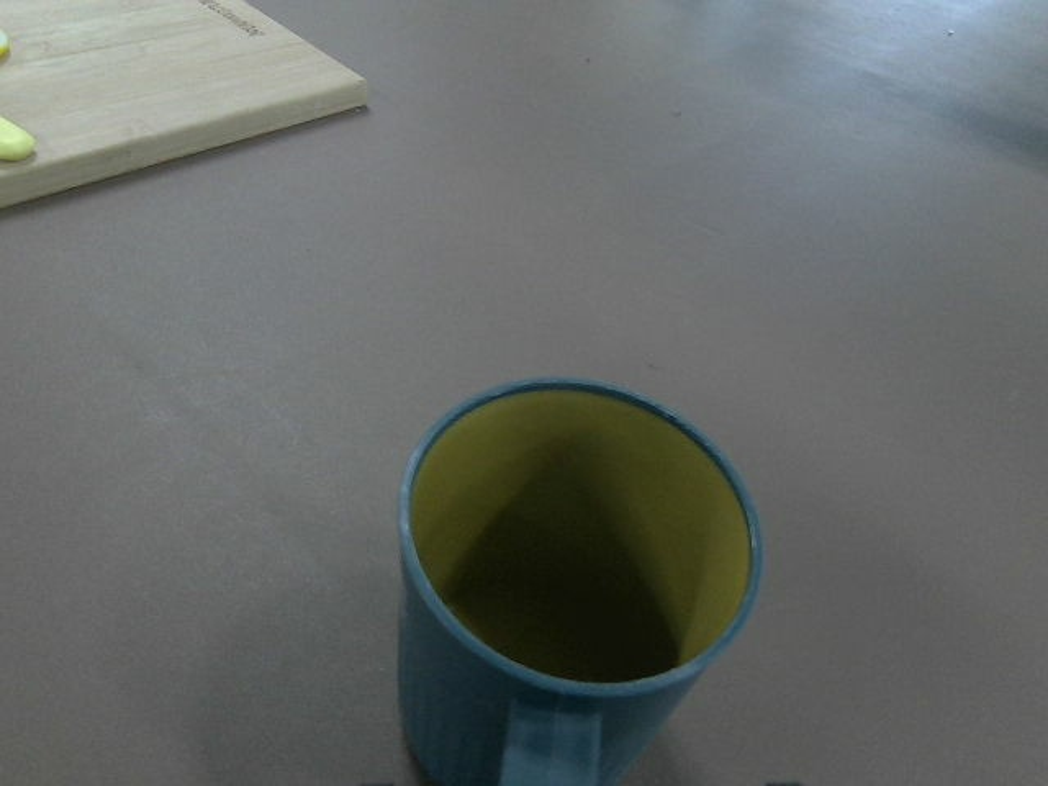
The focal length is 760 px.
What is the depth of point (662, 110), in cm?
54.8
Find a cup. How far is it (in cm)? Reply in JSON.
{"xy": [508, 675], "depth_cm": 14.3}
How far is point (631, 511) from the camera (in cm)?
21.8
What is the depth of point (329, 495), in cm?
27.8
